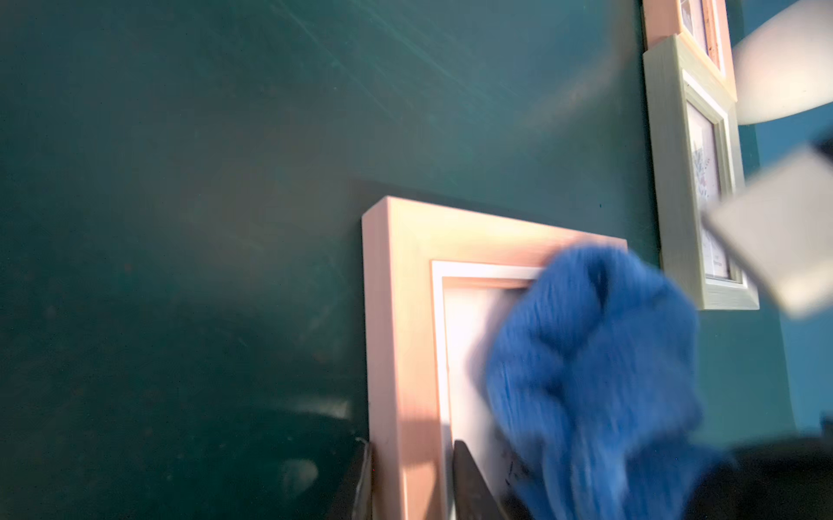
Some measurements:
how much do i slide the jaws over and up or down so they're lined up on the blue plush cloth at pixel (x=594, y=401)
=> I'd say 0.057 m to the right and 0.012 m up.
